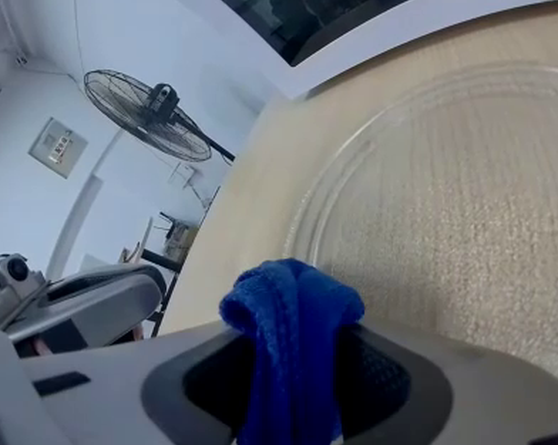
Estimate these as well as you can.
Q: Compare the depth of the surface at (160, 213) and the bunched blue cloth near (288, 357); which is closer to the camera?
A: the bunched blue cloth near (288, 357)
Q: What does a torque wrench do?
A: It tightens a bolt or nut to a set torque.
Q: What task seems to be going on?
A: The gripper seems to be wiping a clear round plate with a cloth.
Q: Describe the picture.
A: A gripper holds a blue cloth by a clear round plate on a light wood-look surface, with a fan, a pale wall and part of a robot-like machine in the background.
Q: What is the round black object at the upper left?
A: It is a fan with a wire cage.
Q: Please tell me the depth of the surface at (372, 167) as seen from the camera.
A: 14.5 centimetres
